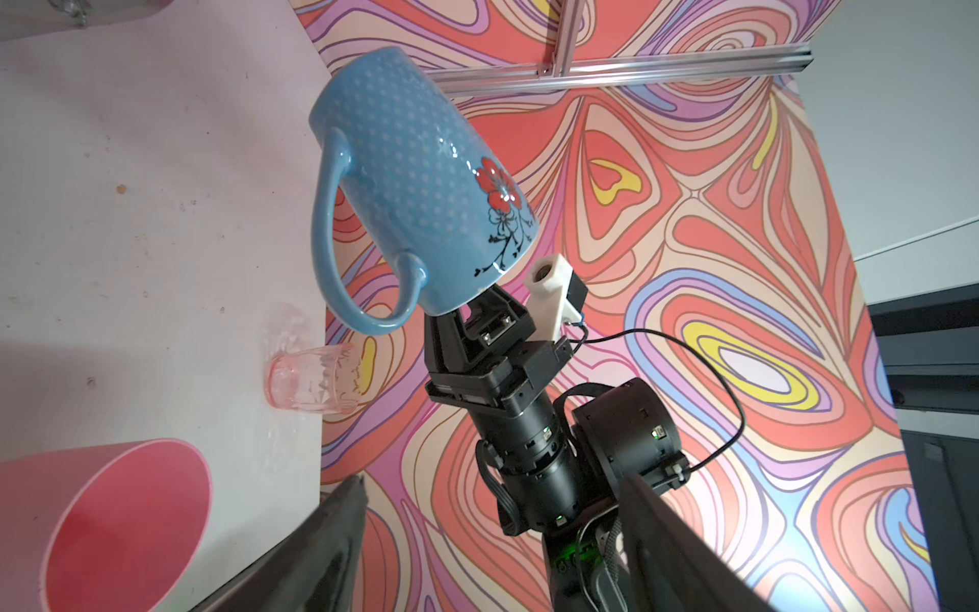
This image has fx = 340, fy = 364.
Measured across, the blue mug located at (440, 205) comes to 8.9 cm.
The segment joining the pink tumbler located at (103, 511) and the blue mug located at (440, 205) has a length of 26.9 cm.
